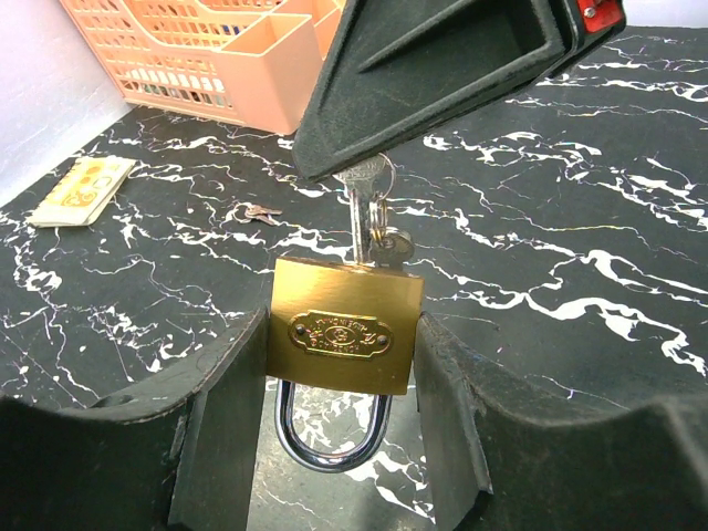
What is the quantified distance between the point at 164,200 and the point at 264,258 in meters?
0.157

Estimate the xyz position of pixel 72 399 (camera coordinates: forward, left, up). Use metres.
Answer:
(0.307, 0.196, -0.094)

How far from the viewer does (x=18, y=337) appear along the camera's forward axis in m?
0.359

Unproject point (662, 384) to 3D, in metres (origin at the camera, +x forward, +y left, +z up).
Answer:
(0.231, -0.170, -0.062)

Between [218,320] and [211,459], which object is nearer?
[211,459]

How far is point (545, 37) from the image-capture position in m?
0.108

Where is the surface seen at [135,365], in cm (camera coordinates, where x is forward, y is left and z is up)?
(31.5, 15.3, -7.1)

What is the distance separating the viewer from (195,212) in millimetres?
416

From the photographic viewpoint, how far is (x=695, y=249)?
0.277 m

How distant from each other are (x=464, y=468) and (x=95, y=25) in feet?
2.103

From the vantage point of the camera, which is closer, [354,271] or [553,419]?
[553,419]

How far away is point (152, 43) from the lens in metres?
0.482

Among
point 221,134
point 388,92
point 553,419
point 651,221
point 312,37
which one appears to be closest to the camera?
point 553,419

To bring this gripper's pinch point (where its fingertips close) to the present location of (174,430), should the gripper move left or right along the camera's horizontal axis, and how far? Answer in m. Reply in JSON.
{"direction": "left", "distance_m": 0.025}

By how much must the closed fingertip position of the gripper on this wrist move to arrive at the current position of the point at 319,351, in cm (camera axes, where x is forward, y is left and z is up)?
(-1.4, 0.7, -0.7)

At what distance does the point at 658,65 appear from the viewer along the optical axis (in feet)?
1.336

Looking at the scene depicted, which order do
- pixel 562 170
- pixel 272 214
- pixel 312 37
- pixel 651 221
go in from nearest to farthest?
pixel 651 221
pixel 562 170
pixel 272 214
pixel 312 37

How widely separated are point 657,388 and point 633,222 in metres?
0.125

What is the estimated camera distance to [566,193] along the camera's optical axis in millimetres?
331

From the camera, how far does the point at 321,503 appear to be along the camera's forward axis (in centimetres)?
22.9

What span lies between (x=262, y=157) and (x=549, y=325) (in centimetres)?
31.9

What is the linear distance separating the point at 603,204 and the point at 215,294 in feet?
0.989

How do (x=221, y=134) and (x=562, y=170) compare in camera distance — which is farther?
(x=221, y=134)

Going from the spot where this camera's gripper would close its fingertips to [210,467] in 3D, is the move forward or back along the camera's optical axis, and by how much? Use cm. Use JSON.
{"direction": "back", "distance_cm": 6.3}

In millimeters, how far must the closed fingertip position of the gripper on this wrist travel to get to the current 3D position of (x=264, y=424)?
146

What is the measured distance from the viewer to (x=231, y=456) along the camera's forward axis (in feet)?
0.332

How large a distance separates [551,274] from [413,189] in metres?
0.135
